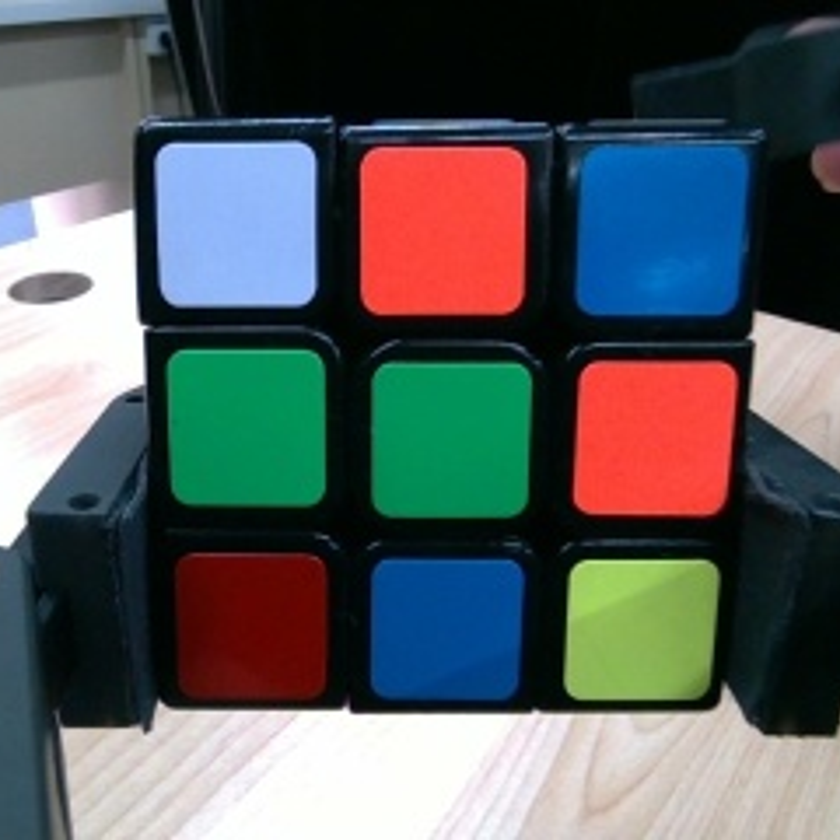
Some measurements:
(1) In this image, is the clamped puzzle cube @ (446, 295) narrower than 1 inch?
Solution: nope
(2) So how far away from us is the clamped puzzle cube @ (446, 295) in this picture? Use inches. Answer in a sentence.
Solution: The distance from the camera to the clamped puzzle cube @ (446, 295) is 2.9 inches.
